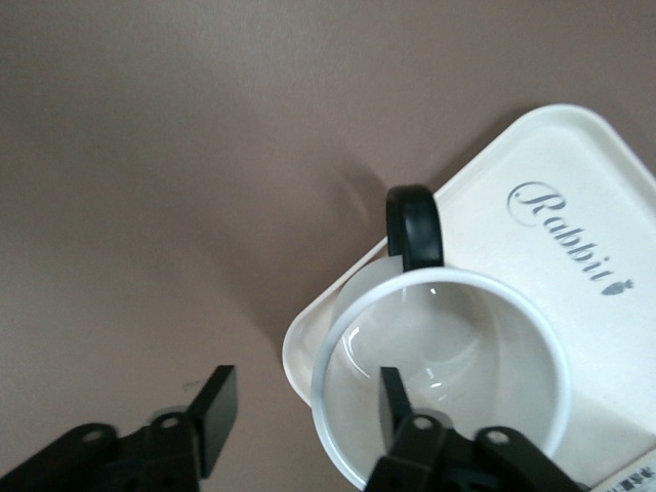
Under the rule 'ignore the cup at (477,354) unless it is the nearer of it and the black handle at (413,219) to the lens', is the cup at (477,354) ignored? yes
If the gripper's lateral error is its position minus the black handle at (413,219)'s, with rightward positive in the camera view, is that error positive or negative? negative
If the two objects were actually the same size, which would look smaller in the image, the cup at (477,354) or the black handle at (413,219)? the cup
